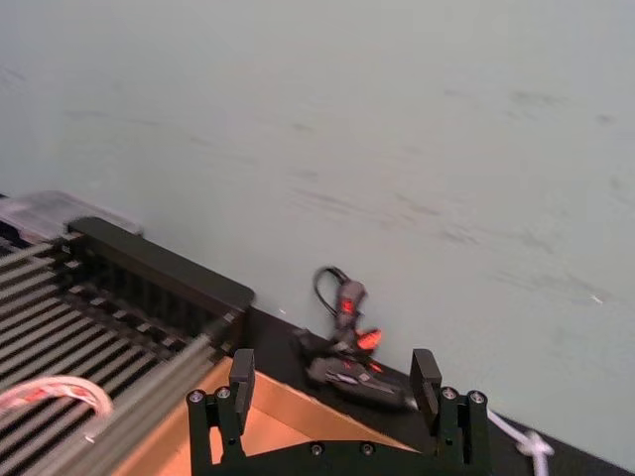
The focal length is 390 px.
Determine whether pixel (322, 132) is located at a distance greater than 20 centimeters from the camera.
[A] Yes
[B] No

[A]

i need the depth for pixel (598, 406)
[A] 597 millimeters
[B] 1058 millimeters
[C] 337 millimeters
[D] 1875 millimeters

[C]

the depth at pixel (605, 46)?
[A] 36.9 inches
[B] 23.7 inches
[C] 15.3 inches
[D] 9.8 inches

[D]

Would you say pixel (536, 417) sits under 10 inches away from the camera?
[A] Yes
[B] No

[B]

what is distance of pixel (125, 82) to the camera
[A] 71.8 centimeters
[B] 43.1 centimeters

[B]

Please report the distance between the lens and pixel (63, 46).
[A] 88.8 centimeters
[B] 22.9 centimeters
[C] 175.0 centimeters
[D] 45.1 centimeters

[D]

